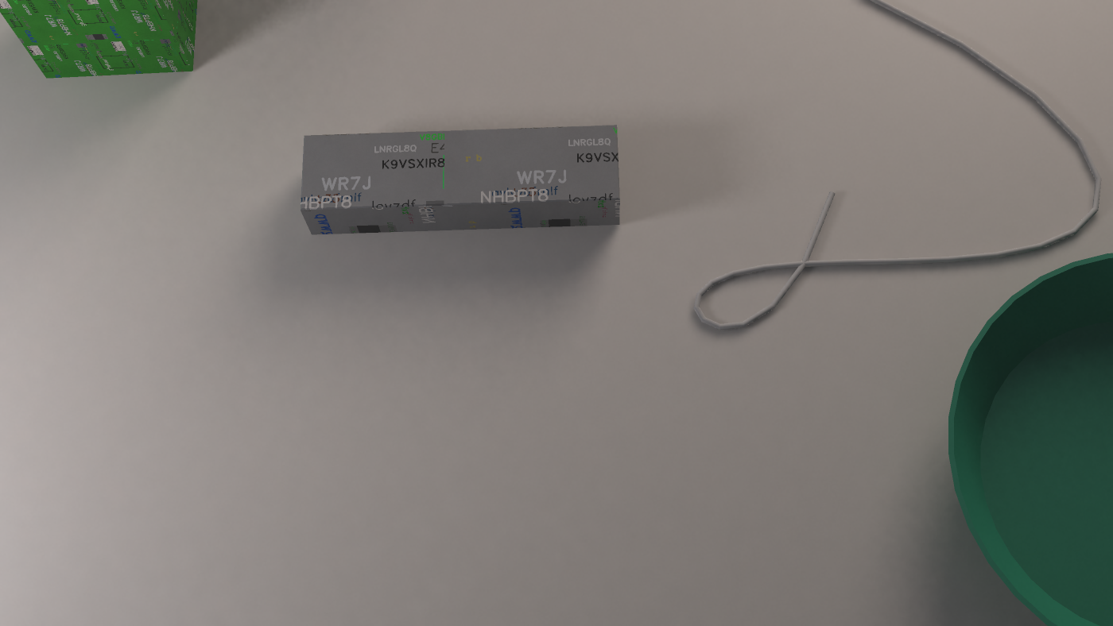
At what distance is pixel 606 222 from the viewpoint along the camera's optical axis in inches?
35.15

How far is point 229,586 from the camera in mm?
823

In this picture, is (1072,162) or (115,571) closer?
(115,571)

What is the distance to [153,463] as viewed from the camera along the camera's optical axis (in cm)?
85.1

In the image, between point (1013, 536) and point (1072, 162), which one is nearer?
point (1013, 536)

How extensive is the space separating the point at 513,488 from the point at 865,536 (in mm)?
201

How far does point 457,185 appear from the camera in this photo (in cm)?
86.9

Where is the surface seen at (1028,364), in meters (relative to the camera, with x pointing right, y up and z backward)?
(0.275, -0.030, -0.851)

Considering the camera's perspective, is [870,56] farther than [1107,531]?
Yes

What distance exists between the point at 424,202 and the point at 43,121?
10.54 inches

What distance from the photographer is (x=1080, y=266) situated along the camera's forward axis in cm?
82.9

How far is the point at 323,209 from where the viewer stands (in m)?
0.867

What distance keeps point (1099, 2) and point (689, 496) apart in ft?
1.394

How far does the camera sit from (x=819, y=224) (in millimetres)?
888

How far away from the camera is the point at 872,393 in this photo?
2.794 ft

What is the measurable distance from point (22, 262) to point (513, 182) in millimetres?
310

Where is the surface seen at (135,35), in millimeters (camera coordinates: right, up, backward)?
(-261, 172, -904)

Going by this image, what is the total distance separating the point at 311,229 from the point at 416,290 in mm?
75

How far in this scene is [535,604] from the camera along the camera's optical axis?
814 millimetres

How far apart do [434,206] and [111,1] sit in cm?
22.8

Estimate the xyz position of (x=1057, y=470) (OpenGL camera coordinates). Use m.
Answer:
(0.284, -0.089, -0.827)
